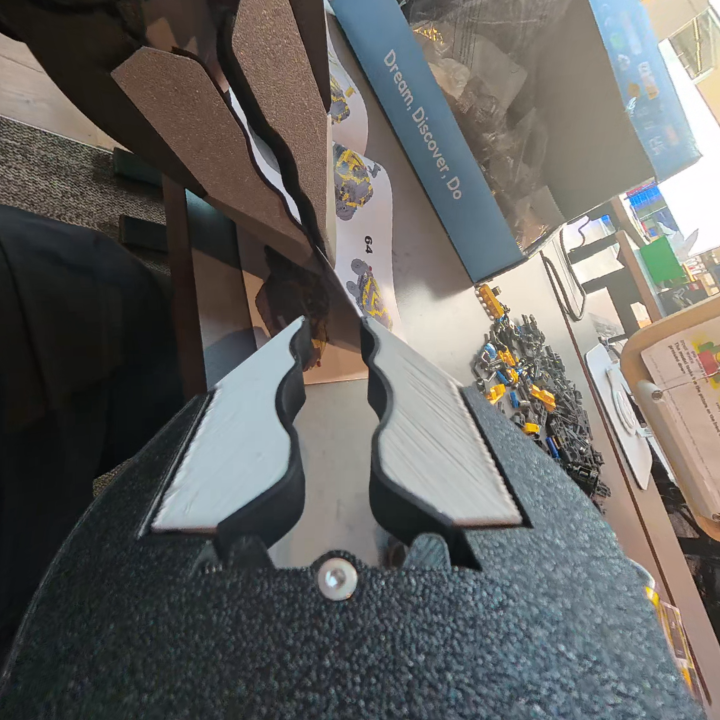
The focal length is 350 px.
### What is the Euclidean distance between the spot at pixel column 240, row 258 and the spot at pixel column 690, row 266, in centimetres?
689.7 cm

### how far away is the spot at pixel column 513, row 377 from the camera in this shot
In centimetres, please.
35.4 cm

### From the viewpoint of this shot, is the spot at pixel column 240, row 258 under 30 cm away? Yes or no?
Yes

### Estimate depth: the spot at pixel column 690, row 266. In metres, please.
5.125 m

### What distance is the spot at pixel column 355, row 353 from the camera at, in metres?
0.219 m

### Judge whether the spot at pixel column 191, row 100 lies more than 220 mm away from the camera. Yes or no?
No

